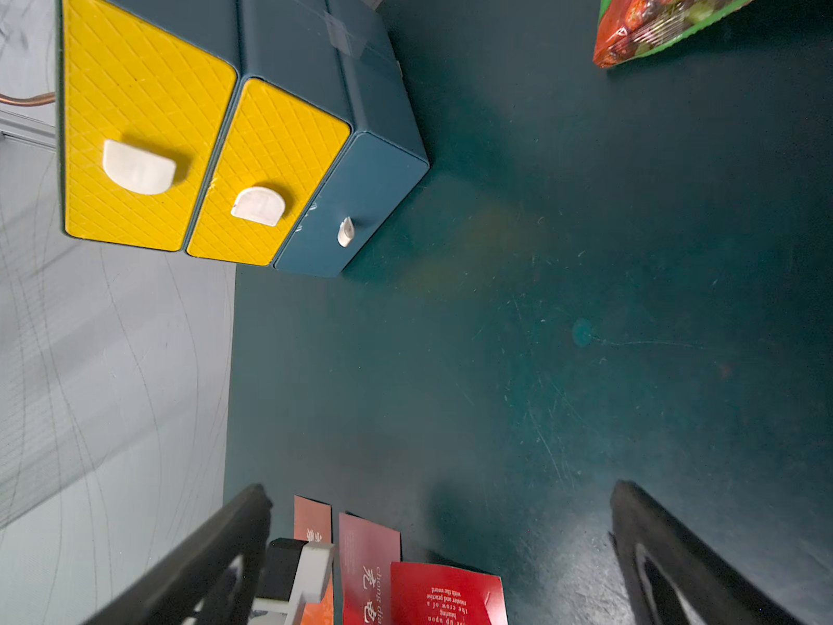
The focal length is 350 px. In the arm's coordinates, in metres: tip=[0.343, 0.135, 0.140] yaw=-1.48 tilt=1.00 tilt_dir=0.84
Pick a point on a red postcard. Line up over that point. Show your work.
Red postcard: pixel (440, 595)
Going straight down, the gripper lands at: (615, 450)
Error right in the image ≈ -0.132 m
Error up in the image ≈ -0.112 m
Image right, in the arm's axes = (cos(yaw), sin(yaw)) = (cos(-1.48), sin(-1.48)) = (0.091, -0.996)
Image up, in the arm's axes = (-sin(yaw), cos(yaw)) = (0.996, 0.091)
Move = error right * image right + error up * image up = -0.132 * (0.091, -0.996) + (-0.112) * (0.996, 0.091) = (-0.124, 0.121) m
Goal = tip + move = (0.343, 0.135) + (-0.124, 0.121) = (0.219, 0.256) m
Length of the move = sqrt((-0.124)^2 + 0.121^2) = 0.173 m
Lined up before the move (within 0.02 m)? 0.173 >= 0.02, so no
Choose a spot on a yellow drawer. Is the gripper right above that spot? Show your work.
Yellow drawer: pixel (149, 89)
Going straight down, the gripper lands at: (615, 450)
Error right in the image ≈ -0.148 m
Error up in the image ≈ 0.173 m
Image right, in the arm's axes = (cos(yaw), sin(yaw)) = (cos(-1.48), sin(-1.48)) = (0.091, -0.996)
Image up, in the arm's axes = (-sin(yaw), cos(yaw)) = (0.996, 0.091)
Move = error right * image right + error up * image up = -0.148 * (0.091, -0.996) + 0.173 * (0.996, 0.091) = (0.159, 0.163) m
Goal = tip + move = (0.343, 0.135) + (0.159, 0.163) = (0.502, 0.298) m
Length of the move = sqrt(0.159^2 + 0.163^2) = 0.228 m
Lined up (within 0.02 m)? 0.228 >= 0.02, so no
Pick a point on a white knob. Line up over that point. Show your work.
White knob: pixel (346, 233)
Going straight down, the gripper lands at: (615, 450)
Error right in the image ≈ -0.196 m
Error up in the image ≈ 0.156 m
Image right, in the arm's axes = (cos(yaw), sin(yaw)) = (cos(-1.48), sin(-1.48)) = (0.091, -0.996)
Image up, in the arm's axes = (-sin(yaw), cos(yaw)) = (0.996, 0.091)
Move = error right * image right + error up * image up = -0.196 * (0.091, -0.996) + 0.156 * (0.996, 0.091) = (0.138, 0.209) m
Goal = tip + move = (0.343, 0.135) + (0.138, 0.209) = (0.481, 0.344) m
Length of the move = sqrt(0.138^2 + 0.209^2) = 0.250 m
Lined up before the move (within 0.02 m)? 0.250 >= 0.02, so no
